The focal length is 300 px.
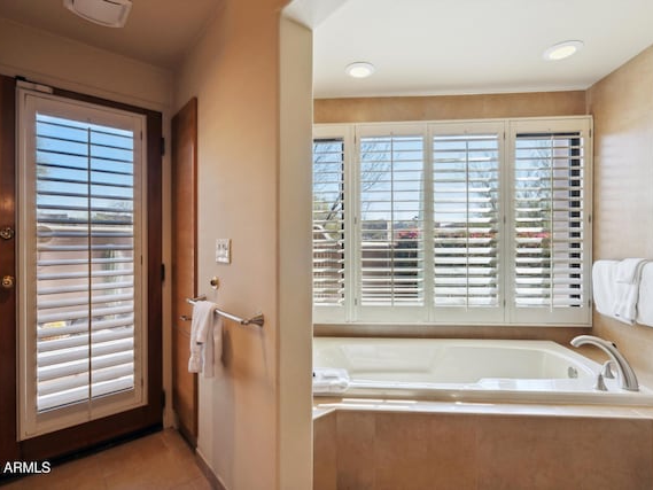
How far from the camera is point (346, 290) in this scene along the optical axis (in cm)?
233

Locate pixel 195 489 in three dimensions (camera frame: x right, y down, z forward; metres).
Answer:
(-0.65, 1.22, 1.53)

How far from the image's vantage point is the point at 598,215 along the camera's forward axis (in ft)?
6.87

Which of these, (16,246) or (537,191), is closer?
(16,246)

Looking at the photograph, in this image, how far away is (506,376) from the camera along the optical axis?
6.94 ft

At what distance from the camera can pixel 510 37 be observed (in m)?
1.68

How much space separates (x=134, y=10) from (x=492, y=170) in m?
2.35

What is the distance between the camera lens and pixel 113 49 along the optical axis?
5.99 feet

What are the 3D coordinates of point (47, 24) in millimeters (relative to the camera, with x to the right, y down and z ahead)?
(-1446, -1144, 1613)

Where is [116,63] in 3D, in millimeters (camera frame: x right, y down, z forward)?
(-1264, -1093, 1860)

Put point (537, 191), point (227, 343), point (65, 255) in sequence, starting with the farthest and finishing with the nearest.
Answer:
1. point (537, 191)
2. point (65, 255)
3. point (227, 343)

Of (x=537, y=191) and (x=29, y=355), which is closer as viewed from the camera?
(x=29, y=355)

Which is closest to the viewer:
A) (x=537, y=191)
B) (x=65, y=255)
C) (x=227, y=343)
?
(x=227, y=343)

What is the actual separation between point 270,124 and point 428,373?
6.58 feet

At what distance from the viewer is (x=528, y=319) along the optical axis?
7.21 ft

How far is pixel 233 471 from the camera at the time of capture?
4.54ft

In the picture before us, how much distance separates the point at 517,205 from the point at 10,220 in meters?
3.05

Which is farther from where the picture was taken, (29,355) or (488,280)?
(488,280)

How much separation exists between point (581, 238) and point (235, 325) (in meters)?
2.42

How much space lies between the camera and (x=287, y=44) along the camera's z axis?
1.08 meters

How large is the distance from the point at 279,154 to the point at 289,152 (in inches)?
1.6

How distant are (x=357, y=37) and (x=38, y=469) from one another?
9.52ft

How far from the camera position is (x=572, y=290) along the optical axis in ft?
7.04
